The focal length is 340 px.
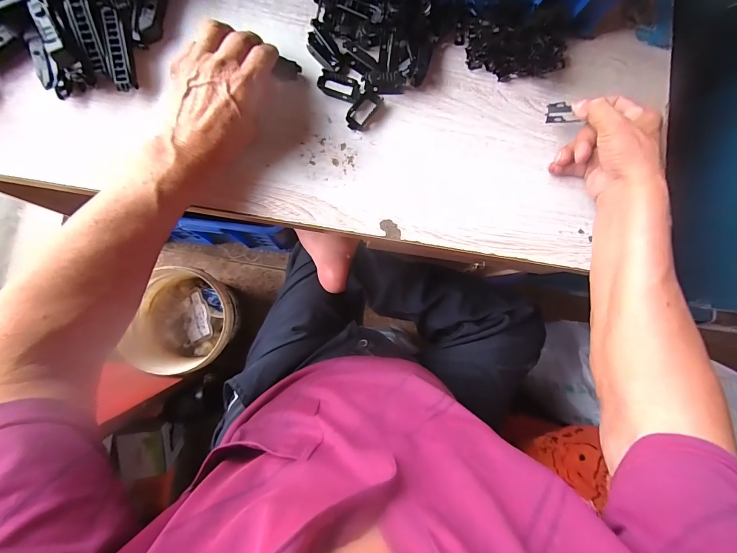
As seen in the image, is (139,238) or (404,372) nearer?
(139,238)

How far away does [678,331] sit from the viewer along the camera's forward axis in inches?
11.46

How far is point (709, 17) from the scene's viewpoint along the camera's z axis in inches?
22.90

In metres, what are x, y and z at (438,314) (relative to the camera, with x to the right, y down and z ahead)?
(0.118, 0.065, 0.572)

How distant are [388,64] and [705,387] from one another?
428 mm

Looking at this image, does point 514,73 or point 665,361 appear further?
point 514,73

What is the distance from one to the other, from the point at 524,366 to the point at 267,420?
1.376ft

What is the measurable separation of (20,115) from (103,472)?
0.36 m

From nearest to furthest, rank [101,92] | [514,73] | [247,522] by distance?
[247,522]
[101,92]
[514,73]

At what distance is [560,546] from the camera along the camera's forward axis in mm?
205

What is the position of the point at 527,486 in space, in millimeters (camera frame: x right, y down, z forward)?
(116, 153, 246)

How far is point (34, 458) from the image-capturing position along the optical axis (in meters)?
0.20

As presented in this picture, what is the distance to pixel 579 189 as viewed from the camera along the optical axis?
41.7 cm

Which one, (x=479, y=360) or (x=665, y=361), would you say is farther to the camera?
(x=479, y=360)

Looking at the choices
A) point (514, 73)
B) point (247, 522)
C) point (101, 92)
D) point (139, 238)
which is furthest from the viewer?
point (514, 73)

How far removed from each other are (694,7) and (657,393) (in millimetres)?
704

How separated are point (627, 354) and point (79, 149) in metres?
0.57

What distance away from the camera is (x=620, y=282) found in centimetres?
32.5

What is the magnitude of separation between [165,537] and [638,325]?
39.4 cm

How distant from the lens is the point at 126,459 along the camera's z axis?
779mm

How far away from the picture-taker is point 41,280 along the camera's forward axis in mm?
244

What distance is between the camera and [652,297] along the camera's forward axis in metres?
0.30

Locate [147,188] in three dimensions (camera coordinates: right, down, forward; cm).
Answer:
(-19.0, -7.6, 29.0)
